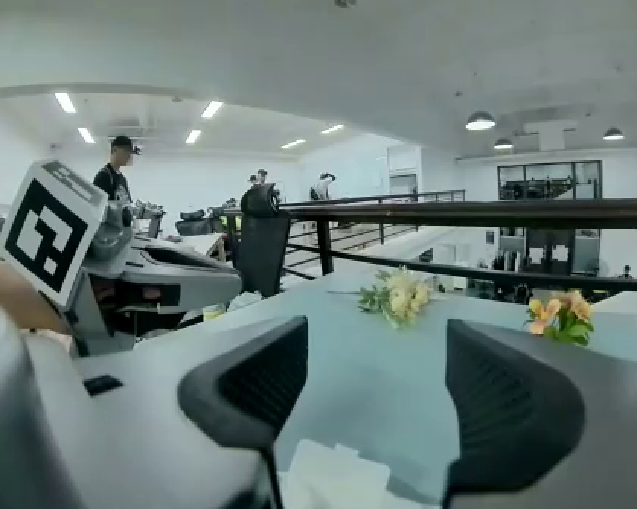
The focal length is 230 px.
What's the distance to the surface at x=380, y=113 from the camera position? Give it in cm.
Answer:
337.0 cm from the camera.
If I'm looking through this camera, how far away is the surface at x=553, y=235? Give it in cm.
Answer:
434.0 cm from the camera.
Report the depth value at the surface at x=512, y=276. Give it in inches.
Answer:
Around 21.1 in.
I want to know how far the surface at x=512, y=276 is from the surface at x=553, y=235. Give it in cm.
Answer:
About 703.8 cm apart.
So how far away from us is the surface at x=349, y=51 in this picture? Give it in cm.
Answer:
239.1 cm or so.
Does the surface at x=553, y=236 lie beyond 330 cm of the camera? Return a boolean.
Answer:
true
